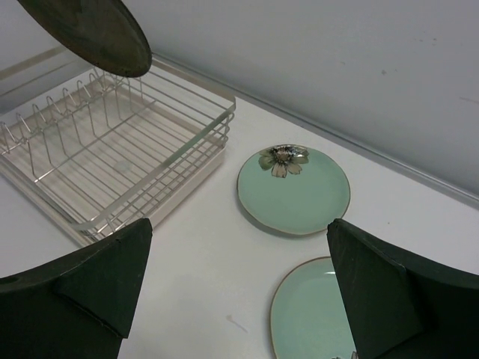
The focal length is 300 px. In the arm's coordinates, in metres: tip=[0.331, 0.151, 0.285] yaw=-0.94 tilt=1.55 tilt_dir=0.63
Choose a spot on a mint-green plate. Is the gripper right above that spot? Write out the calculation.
Mint-green plate: pixel (293, 188)
Going straight down, the gripper lands at: (242, 347)
Error right in the picture ≈ 0.092 m
Error up in the picture ≈ 0.253 m
Picture right, in the arm's axes = (cos(yaw), sin(yaw)) = (cos(-0.94), sin(-0.94)) = (0.590, -0.808)
Picture up, in the arm's axes = (-sin(yaw), cos(yaw)) = (0.808, 0.590)
Move = error right × picture right + error up × picture up = 0.092 × (0.590, -0.808) + 0.253 × (0.808, 0.590) = (0.259, 0.075) m
Goal = tip + move = (0.331, 0.151) + (0.259, 0.075) = (0.590, 0.226) m
Length of the move = √(0.259² + 0.075²) = 0.270 m
Lined up (within 0.02 m)? 0.270 ≥ 0.02, so no
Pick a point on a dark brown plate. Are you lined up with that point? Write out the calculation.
Dark brown plate: pixel (112, 37)
Going straight down, the gripper lands at: (242, 347)
Error right in the picture ≈ -0.197 m
Error up in the picture ≈ 0.379 m
Picture right, in the arm's axes = (cos(yaw), sin(yaw)) = (cos(-0.94), sin(-0.94)) = (0.590, -0.808)
Picture up, in the arm's axes = (-sin(yaw), cos(yaw)) = (0.808, 0.590)
Move = error right × picture right + error up × picture up = -0.197 × (0.590, -0.808) + 0.379 × (0.808, 0.590) = (0.190, 0.383) m
Goal = tip + move = (0.331, 0.151) + (0.190, 0.383) = (0.521, 0.534) m
Length of the move = √(0.190² + 0.383²) = 0.428 m
Lined up (within 0.02 m)? 0.428 ≥ 0.02, so no
